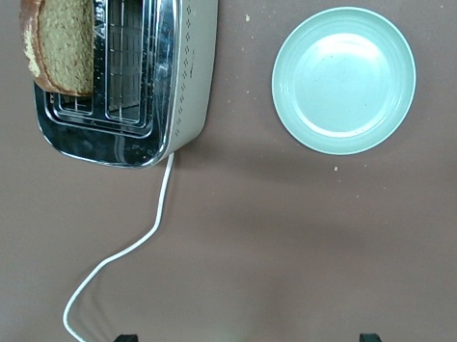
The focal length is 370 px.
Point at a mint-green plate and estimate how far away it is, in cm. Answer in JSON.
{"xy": [344, 71], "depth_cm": 53.0}
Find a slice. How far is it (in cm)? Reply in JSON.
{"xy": [55, 6], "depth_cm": 34.0}
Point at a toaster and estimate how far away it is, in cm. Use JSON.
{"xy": [153, 11], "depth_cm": 35.9}
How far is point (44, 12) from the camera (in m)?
0.331
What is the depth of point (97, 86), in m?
0.387
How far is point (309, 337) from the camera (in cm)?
69.8
